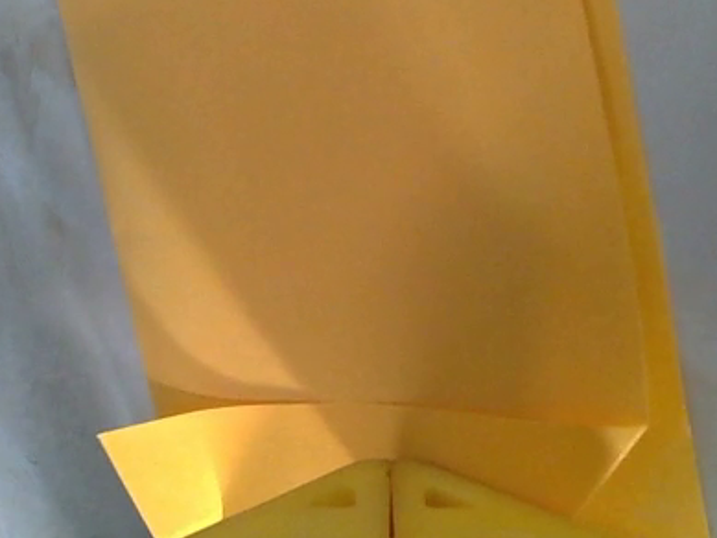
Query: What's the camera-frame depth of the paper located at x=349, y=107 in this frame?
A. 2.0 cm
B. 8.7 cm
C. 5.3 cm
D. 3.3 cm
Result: B
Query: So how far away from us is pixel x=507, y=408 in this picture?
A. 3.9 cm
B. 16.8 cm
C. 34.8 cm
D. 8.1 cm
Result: D
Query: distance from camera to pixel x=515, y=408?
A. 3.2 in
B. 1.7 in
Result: A
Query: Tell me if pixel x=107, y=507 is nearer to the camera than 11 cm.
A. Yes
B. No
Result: B
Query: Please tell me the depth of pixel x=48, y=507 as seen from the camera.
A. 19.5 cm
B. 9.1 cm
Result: A
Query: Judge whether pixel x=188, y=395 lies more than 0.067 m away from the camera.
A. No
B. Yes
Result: B
